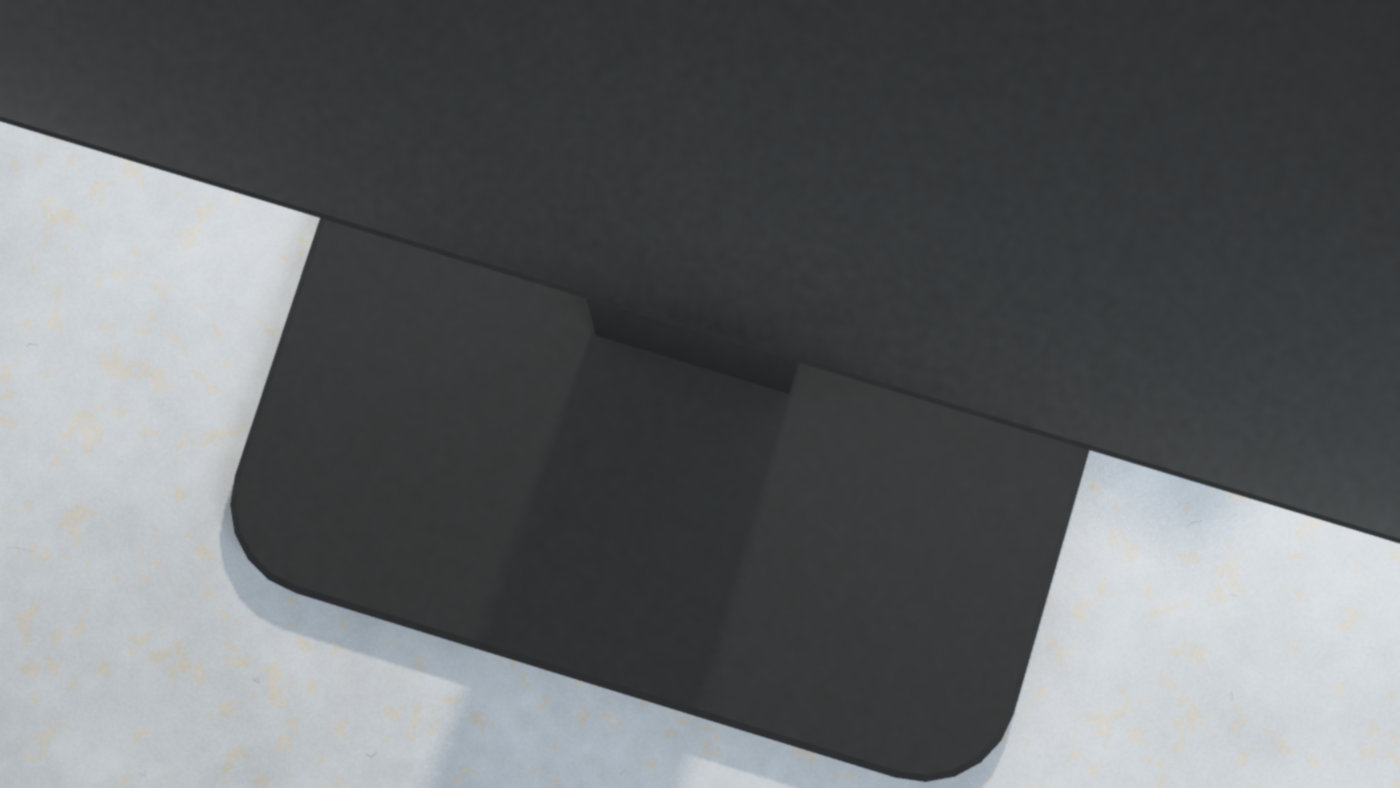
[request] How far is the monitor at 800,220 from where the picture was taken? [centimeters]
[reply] 41.8
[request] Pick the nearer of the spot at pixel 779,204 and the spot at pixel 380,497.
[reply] spot at pixel 779,204
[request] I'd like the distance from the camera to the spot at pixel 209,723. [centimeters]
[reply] 69.4
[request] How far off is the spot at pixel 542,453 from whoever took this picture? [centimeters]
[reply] 69.3
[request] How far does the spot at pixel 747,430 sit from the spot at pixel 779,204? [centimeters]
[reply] 28.6
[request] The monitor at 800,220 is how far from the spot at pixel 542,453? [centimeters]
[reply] 28.5
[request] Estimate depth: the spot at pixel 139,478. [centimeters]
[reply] 70.2
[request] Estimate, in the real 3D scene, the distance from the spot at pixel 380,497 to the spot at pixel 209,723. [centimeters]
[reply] 7.7
